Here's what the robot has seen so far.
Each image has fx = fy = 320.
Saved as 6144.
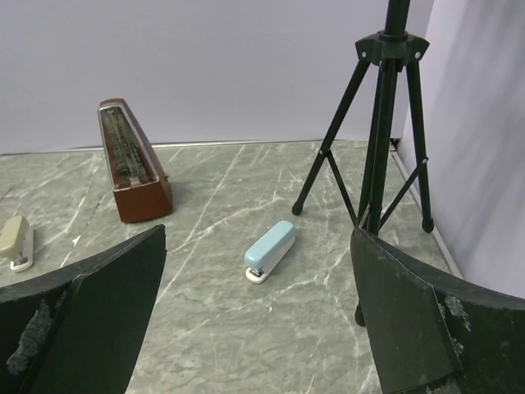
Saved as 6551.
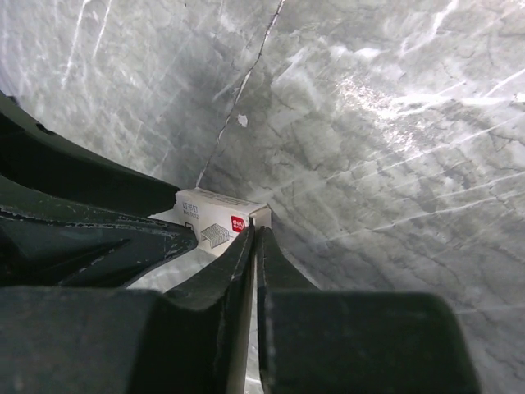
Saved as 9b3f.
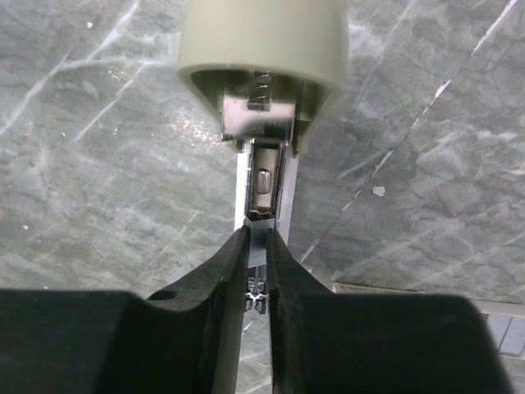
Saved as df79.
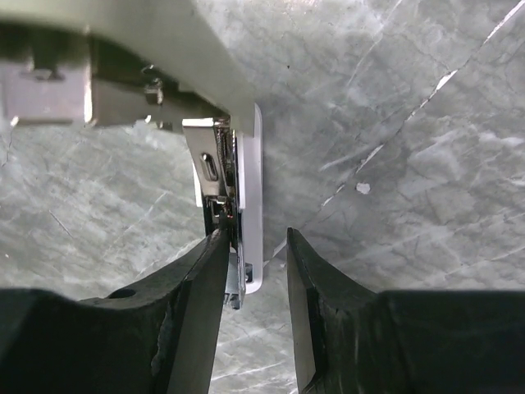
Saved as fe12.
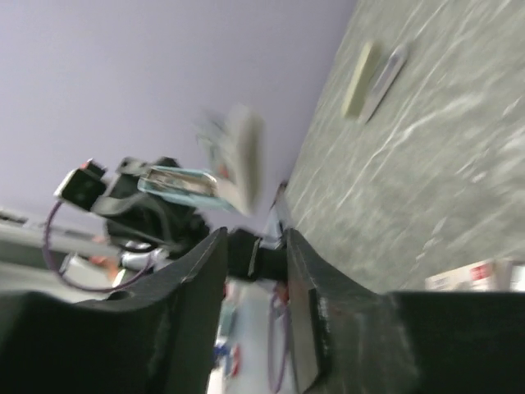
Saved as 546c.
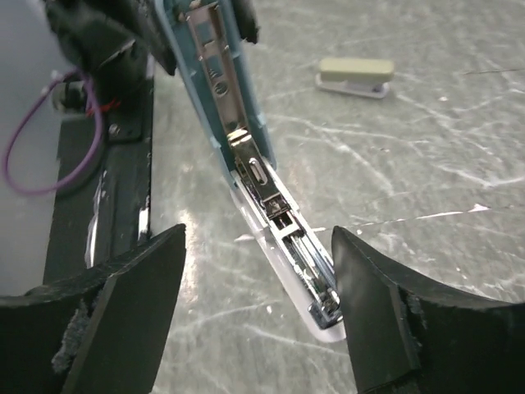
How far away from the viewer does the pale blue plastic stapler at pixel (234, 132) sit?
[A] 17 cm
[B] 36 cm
[A] 17 cm
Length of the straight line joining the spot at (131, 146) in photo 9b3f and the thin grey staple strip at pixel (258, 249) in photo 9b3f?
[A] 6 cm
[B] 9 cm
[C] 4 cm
[B] 9 cm
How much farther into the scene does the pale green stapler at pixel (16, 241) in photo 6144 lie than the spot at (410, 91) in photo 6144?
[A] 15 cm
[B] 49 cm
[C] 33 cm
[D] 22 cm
[A] 15 cm
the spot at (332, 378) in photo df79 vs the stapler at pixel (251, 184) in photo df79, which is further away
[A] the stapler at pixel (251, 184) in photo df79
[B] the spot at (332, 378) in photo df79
[A] the stapler at pixel (251, 184) in photo df79
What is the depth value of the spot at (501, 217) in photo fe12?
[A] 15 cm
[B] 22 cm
[B] 22 cm
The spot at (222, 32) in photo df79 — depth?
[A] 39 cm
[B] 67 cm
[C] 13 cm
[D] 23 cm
[C] 13 cm
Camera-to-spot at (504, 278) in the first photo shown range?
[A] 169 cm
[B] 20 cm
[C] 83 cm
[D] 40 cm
[D] 40 cm
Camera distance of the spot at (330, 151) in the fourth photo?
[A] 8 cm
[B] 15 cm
[B] 15 cm
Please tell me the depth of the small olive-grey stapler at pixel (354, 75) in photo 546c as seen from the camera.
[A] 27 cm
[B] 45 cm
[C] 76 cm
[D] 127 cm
[B] 45 cm
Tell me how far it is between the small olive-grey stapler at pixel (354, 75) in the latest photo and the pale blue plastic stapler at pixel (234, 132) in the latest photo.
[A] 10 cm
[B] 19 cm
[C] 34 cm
[C] 34 cm
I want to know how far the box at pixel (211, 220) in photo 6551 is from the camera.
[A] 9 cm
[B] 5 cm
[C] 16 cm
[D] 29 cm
[C] 16 cm
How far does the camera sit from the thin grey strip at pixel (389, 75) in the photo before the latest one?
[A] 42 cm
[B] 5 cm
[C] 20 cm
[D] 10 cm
[A] 42 cm
